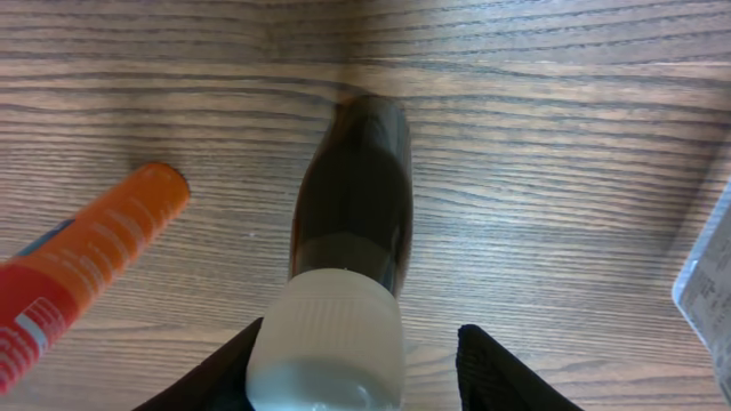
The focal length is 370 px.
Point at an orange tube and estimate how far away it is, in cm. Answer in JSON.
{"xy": [85, 263], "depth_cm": 12.2}
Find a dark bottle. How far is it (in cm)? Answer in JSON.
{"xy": [355, 195], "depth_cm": 9.2}
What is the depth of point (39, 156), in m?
0.178
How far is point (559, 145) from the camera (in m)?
0.149
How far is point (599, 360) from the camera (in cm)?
21.3
